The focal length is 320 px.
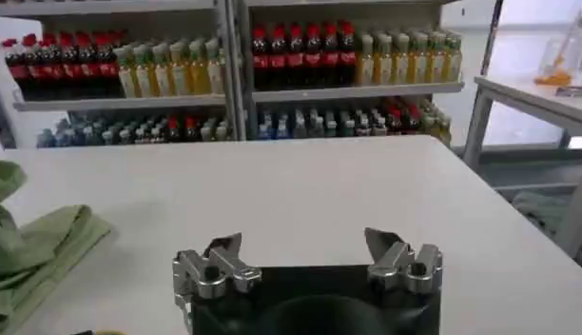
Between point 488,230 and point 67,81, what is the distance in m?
1.563

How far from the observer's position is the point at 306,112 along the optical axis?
1508mm

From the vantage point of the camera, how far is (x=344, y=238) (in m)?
0.368

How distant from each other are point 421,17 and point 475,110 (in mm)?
611

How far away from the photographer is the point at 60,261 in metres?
0.345

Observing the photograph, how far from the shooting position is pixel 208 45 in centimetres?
127.8

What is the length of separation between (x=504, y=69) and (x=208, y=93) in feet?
5.826

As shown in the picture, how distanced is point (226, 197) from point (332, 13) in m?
1.319

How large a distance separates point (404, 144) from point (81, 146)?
1403 millimetres

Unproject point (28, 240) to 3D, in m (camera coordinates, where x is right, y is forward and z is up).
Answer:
(-0.294, 0.354, -0.081)

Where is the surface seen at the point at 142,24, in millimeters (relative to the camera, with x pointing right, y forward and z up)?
(-690, 1474, 663)

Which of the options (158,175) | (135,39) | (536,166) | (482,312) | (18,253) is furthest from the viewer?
(536,166)

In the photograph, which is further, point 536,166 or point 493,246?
point 536,166

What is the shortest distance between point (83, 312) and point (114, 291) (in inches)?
1.16

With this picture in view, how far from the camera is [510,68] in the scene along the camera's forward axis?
190.0 cm

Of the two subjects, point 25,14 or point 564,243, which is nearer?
point 564,243

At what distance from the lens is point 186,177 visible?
1.711ft

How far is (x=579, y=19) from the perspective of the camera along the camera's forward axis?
990 millimetres

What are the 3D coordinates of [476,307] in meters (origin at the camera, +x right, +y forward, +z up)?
(0.166, 0.273, -0.125)

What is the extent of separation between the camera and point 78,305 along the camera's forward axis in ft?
0.969

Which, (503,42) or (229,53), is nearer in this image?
(229,53)

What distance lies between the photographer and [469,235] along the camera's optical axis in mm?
362

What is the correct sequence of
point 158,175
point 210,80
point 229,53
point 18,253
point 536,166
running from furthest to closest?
point 536,166, point 210,80, point 229,53, point 158,175, point 18,253
